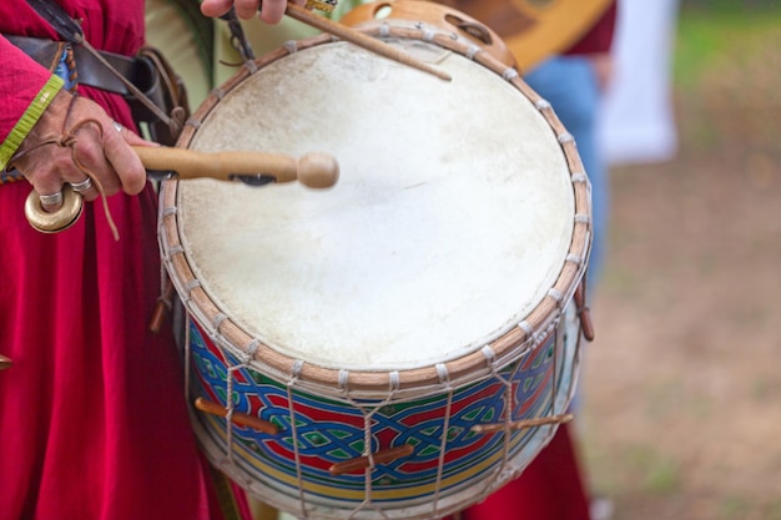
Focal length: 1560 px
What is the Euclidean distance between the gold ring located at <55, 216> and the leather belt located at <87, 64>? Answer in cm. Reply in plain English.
Somewhere around 21 cm.
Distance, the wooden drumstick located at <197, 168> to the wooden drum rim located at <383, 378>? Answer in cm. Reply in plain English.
The distance is about 25 cm.
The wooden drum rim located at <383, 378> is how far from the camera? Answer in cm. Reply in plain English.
Around 138 cm.
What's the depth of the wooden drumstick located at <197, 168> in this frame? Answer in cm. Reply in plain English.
Somewhere near 134 cm.
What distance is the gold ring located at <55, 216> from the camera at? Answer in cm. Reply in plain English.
Close to 134 cm.
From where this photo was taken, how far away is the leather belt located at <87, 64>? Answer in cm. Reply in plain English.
149 cm from the camera.
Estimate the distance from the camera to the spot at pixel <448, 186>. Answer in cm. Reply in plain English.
Maybe 150 cm.
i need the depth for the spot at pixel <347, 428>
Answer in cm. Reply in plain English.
Looks like 145 cm.
